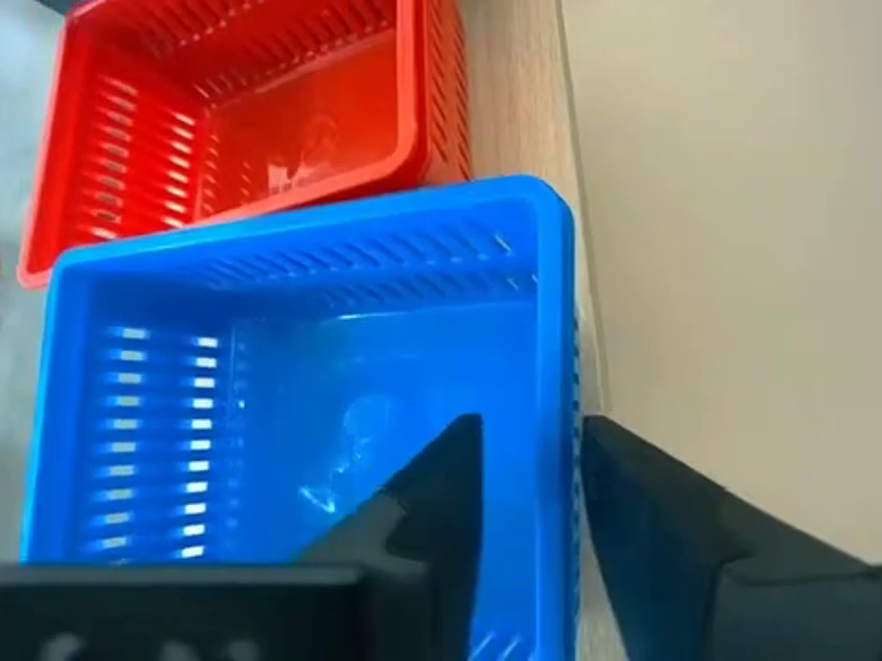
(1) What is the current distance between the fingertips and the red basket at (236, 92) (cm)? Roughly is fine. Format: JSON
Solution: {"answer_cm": 22}
